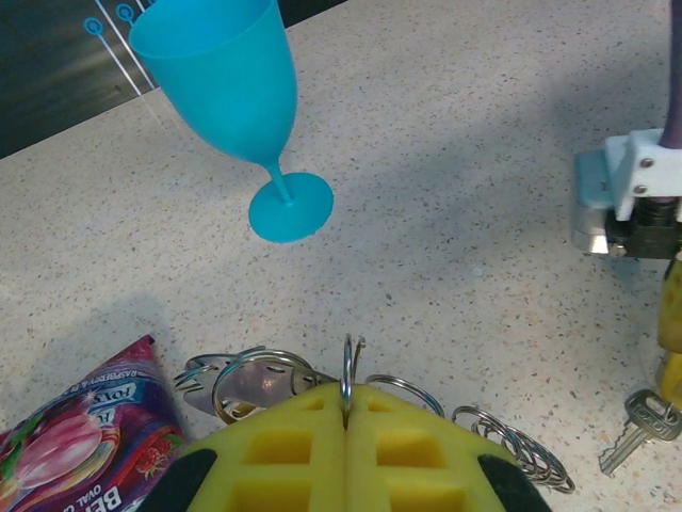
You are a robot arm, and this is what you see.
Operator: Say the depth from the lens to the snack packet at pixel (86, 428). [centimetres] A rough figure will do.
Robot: About 25 centimetres.
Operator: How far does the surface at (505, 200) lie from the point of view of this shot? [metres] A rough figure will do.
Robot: About 0.32 metres.
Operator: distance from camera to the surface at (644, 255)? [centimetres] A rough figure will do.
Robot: About 14 centimetres.
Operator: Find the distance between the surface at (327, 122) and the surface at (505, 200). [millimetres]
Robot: About 190 millimetres.
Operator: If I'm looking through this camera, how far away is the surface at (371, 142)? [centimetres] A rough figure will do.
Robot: About 38 centimetres.
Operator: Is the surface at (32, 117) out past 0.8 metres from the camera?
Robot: No.
